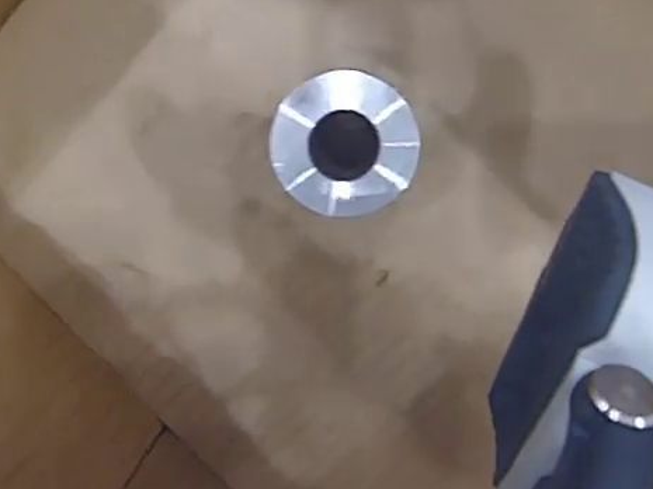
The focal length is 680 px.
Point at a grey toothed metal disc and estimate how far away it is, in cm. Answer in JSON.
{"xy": [341, 137], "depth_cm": 17.3}
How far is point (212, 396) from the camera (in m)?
0.240
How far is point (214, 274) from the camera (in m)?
0.234
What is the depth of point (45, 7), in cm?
23.2
